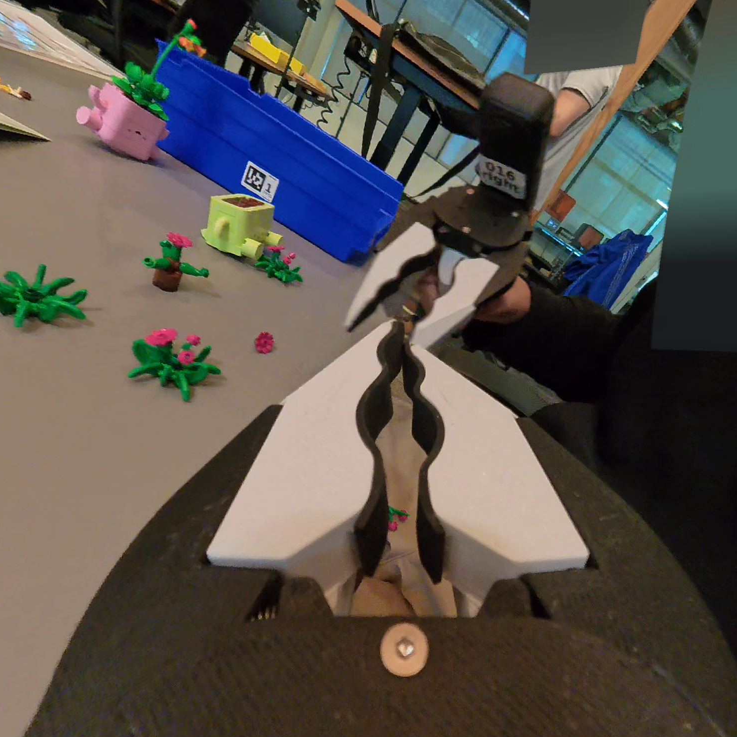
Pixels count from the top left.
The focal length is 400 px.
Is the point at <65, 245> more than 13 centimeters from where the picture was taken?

yes

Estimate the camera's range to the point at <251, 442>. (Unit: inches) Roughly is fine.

4 inches

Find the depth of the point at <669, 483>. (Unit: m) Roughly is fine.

0.23 meters

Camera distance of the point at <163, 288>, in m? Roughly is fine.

0.29 meters

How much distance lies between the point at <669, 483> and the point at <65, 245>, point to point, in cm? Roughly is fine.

41 centimeters

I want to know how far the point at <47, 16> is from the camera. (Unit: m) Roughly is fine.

3.27 meters

